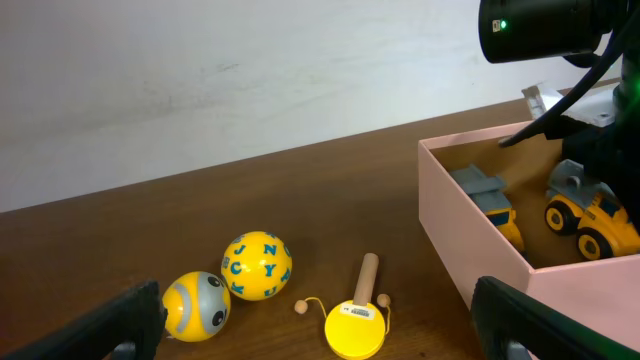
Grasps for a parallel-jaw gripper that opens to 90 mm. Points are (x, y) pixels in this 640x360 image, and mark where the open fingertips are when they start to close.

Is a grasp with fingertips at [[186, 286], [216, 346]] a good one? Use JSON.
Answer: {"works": true}

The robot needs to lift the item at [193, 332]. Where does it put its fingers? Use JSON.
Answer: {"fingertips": [[168, 312], [268, 301]]}

